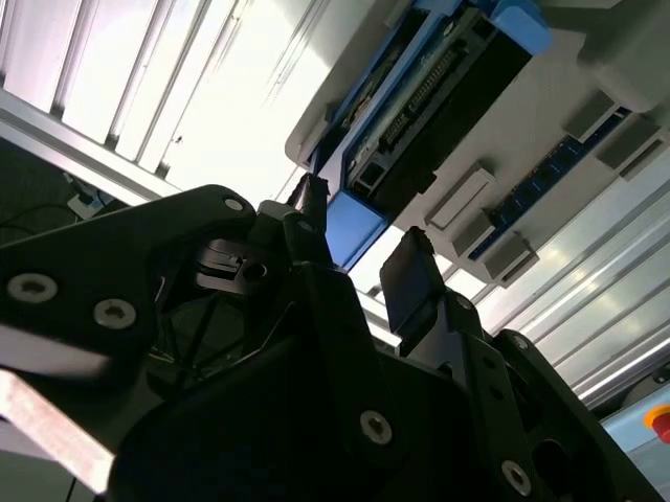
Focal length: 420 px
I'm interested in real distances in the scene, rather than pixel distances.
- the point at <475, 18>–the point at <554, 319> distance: 33.2cm
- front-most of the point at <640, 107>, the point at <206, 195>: the point at <206, 195>
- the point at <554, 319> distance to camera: 37.8cm
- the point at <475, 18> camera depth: 11.9cm
